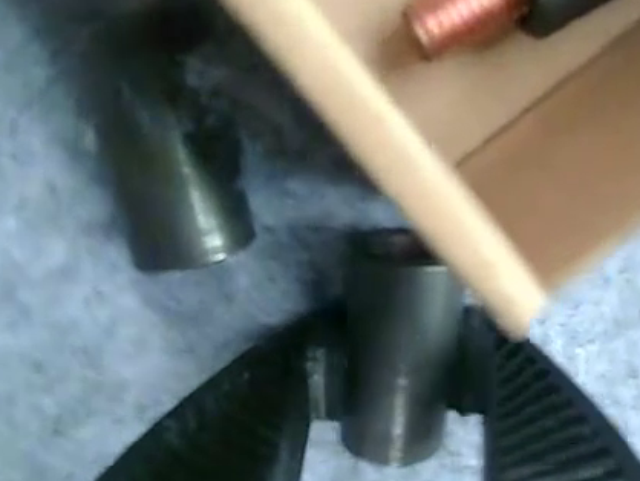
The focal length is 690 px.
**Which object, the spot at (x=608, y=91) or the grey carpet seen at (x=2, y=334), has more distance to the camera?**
The grey carpet seen at (x=2, y=334) is the farther one.

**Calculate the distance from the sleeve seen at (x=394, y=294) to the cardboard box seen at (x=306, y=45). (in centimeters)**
About 5.3 cm, straight-line.

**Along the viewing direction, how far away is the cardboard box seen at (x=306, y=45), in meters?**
That's 0.054 m.

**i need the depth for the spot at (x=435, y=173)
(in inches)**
Its depth is about 2.3 in.

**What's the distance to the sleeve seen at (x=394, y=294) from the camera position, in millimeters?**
Its depth is about 100 mm.

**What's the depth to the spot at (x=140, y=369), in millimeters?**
It's roughly 121 mm from the lens.

